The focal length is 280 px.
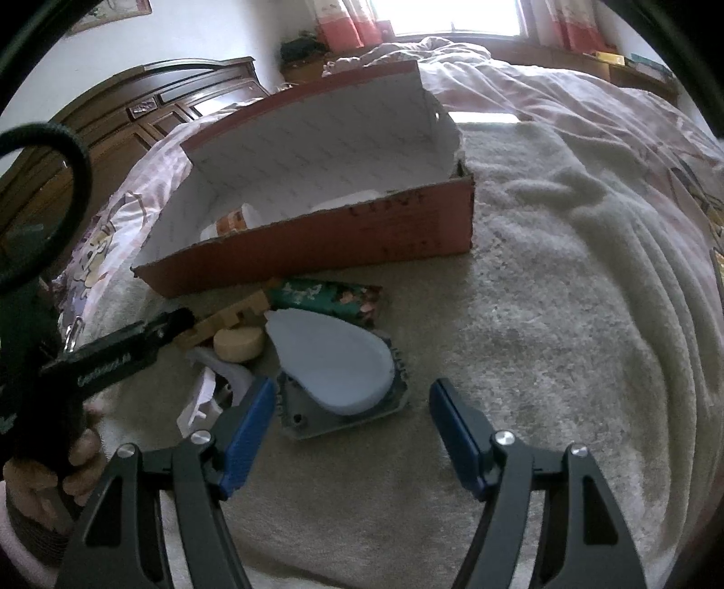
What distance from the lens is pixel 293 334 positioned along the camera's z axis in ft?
0.457

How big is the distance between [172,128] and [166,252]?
1.115m

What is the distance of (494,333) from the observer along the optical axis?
0.125m

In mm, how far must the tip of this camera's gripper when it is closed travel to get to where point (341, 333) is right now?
26

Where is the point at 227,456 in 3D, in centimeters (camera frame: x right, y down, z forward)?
(-3.6, 4.3, 6.8)

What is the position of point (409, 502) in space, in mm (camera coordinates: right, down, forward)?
(26, 84, 98)

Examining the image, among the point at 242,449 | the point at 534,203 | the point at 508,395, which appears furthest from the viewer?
the point at 534,203

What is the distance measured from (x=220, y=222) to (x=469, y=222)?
6.49 inches

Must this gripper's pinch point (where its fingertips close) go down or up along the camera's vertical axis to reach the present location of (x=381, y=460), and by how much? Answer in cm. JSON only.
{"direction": "down", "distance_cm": 3.1}

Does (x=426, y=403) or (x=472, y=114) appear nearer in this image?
(x=426, y=403)

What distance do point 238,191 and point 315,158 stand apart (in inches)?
3.95

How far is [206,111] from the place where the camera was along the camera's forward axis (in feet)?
3.328

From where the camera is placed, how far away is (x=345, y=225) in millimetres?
141

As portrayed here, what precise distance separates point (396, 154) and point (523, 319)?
0.190 meters

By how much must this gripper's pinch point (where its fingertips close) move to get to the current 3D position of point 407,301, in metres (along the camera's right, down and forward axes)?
(0.030, -0.041, 0.021)

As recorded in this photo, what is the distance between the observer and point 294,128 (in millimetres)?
236

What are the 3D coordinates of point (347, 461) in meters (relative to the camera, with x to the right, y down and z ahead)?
(-0.001, 0.071, 0.116)

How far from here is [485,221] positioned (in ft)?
0.535

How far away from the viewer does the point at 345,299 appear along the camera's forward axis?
15.1 cm

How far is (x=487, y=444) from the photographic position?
70 mm

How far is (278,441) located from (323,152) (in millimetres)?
271

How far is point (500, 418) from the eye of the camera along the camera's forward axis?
0.104 m

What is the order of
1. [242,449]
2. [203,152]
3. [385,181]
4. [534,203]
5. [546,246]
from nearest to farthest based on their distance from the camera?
[242,449], [546,246], [534,203], [385,181], [203,152]

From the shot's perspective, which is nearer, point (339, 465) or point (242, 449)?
point (242, 449)

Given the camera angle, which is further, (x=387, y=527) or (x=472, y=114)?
(x=472, y=114)

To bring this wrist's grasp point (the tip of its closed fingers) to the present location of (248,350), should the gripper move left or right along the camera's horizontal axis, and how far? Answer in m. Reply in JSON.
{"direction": "left", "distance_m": 0.059}

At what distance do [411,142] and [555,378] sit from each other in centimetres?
24.3
